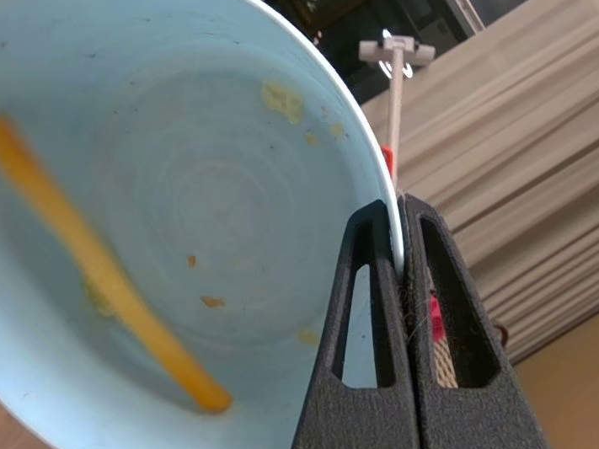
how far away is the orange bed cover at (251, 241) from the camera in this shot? can't see any orange bed cover
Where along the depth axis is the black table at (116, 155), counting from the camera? can't see any black table
Which lies at a shorter distance from the camera: the surface at (93, 83) or the dish at (146, 219)? the surface at (93, 83)
